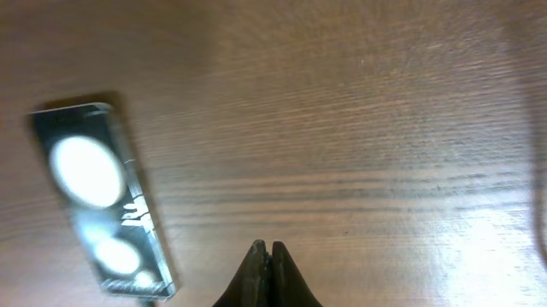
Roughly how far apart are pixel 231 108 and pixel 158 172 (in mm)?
75

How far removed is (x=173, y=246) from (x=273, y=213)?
0.295ft

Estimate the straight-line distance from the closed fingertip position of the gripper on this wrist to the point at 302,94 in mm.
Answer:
97

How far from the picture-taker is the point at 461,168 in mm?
156

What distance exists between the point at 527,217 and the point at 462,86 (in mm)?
87

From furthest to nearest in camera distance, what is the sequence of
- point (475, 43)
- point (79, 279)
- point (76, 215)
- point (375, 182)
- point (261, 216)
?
point (79, 279) → point (76, 215) → point (261, 216) → point (375, 182) → point (475, 43)

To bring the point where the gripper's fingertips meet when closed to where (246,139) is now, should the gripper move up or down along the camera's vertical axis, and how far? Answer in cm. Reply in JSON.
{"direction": "up", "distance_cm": 4.3}

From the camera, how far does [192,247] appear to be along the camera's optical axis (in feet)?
0.706

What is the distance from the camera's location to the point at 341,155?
16.8cm

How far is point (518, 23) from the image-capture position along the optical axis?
130mm

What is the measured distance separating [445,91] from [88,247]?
0.943ft

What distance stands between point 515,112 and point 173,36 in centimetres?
19.2

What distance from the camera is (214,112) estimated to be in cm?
17.6

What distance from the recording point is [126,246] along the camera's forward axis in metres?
0.225

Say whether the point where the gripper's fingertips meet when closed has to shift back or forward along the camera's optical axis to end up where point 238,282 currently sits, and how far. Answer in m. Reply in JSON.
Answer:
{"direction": "back", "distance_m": 0.031}

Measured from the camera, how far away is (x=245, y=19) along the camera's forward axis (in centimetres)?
15.4

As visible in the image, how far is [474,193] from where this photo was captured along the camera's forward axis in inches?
6.26

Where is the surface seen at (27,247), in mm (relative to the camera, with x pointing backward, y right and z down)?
(-256, -227, 89)

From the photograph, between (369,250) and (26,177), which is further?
(26,177)

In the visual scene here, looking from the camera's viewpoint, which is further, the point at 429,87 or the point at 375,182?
the point at 375,182

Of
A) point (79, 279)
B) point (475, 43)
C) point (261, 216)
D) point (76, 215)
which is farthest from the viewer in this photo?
point (79, 279)

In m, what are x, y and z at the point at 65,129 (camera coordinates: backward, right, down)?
(-0.198, -0.148, -0.017)

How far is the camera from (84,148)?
0.657 ft

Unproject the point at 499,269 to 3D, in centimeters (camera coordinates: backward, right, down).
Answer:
(-17.1, 14.2, 7.3)

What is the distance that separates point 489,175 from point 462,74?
60 mm

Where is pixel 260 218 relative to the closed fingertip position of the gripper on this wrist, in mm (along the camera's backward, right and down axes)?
(-99, -7, 11)

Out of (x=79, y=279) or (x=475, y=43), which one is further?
(x=79, y=279)
